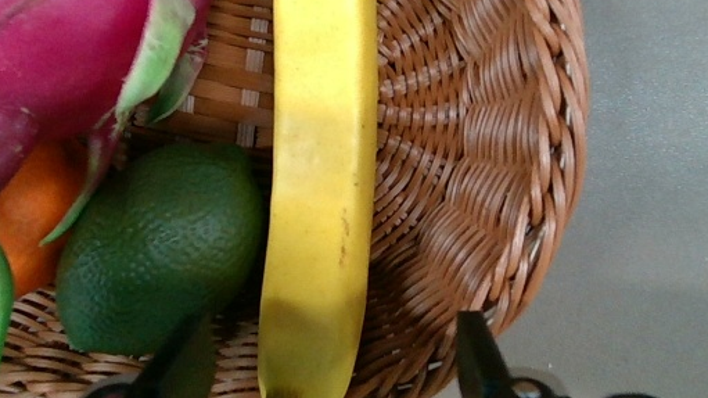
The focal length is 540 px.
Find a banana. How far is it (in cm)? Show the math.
Location: (320, 119)
Opposite edges: (273, 156), (374, 161)
Size in pixels = √((374 - 273)² + (161 - 156)²) = 101 px
Real size ≈ 3.6 cm
Depth = focal length · real size / size in pixels = 540 · 3.6 / 101 = 19.2 cm
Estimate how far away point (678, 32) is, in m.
0.220
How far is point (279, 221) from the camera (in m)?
0.183
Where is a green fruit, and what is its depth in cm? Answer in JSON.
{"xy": [157, 244], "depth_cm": 17.5}
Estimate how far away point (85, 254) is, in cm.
17.9
